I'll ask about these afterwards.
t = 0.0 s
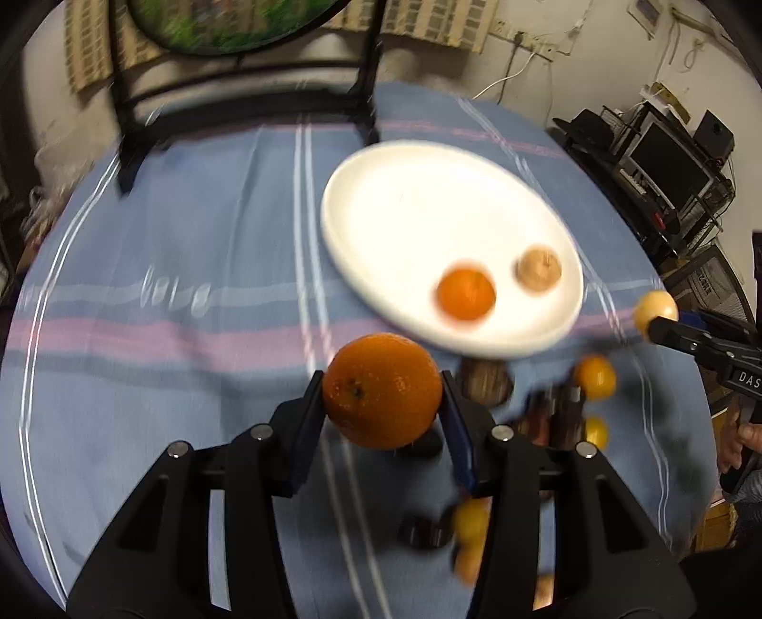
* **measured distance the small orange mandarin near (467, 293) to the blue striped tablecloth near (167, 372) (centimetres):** 21.5
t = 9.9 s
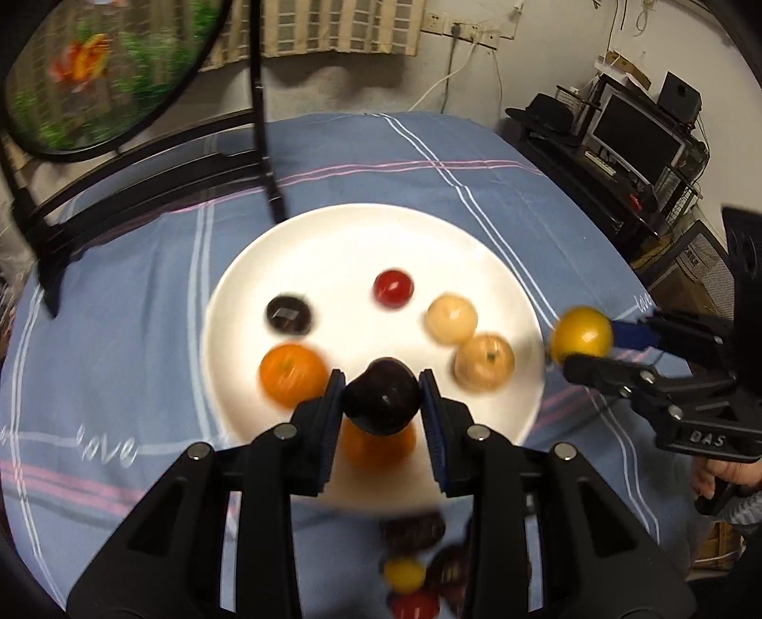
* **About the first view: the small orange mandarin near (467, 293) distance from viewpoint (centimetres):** 19.4
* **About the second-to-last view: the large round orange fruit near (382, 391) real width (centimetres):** 4.3
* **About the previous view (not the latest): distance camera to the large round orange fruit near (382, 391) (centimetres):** 9.4
